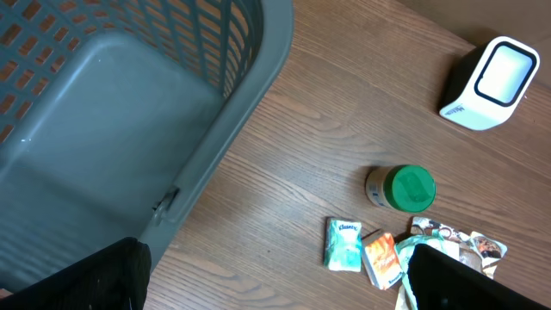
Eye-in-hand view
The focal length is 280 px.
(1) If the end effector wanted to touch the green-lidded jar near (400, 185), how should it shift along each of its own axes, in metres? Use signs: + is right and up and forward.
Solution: 0.168, -0.130, 0.251
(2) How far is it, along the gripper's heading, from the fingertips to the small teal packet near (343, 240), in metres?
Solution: 0.247
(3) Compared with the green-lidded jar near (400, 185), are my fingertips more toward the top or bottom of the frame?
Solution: bottom
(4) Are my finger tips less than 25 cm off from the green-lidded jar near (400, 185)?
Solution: no
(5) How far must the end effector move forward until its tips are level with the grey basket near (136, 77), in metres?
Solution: 0.337
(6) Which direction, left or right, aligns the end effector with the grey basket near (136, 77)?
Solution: left
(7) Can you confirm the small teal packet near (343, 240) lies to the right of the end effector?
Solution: yes
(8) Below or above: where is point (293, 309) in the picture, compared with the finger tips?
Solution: below
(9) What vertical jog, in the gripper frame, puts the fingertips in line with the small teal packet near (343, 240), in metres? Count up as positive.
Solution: -0.224
